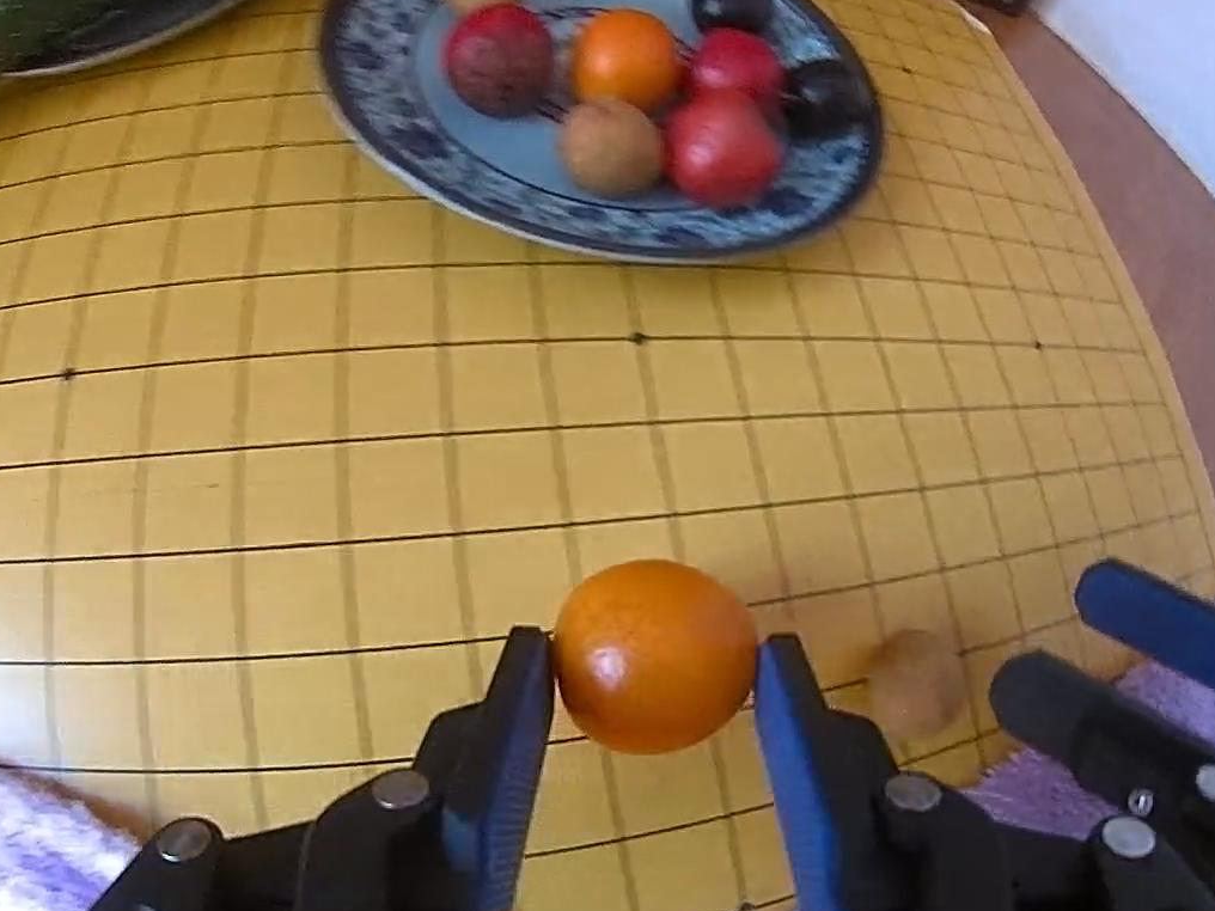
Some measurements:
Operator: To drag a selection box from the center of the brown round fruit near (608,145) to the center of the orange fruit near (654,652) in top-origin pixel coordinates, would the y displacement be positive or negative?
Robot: positive
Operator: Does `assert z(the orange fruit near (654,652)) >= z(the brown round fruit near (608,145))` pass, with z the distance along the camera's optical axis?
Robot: no
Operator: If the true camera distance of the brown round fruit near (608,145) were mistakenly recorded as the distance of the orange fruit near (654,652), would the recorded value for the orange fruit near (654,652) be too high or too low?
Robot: too high
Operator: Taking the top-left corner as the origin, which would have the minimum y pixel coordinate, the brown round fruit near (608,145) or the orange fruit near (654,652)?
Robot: the brown round fruit
